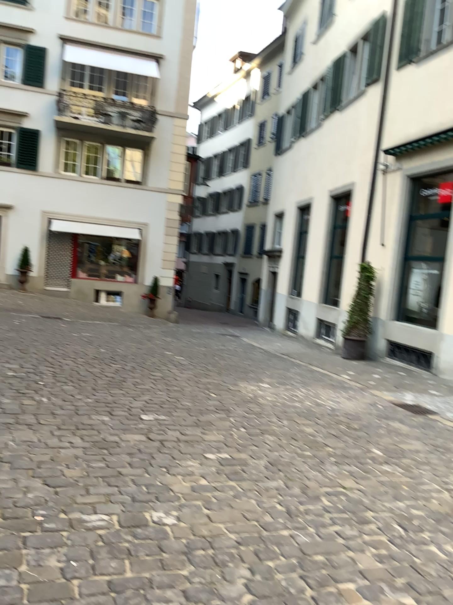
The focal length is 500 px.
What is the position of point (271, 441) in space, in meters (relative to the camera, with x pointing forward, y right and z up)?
(4.17, 0.38, -1.21)

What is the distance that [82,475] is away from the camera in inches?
119

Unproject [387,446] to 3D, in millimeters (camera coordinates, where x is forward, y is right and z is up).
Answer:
(4438, 1422, -1327)

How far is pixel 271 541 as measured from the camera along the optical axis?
2.54m

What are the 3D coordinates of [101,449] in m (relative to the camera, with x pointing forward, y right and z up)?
(3.51, -0.87, -1.07)

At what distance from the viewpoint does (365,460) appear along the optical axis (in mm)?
3984

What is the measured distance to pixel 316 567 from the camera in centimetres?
236

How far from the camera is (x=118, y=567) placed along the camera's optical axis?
7.08 ft

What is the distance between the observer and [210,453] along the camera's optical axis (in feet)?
12.1

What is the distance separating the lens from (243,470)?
3.44 meters

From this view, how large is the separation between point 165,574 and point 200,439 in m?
1.84

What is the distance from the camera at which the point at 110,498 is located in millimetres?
2758

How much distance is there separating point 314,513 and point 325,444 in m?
1.41

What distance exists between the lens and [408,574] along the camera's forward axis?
240 centimetres

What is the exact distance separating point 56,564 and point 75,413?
221 cm
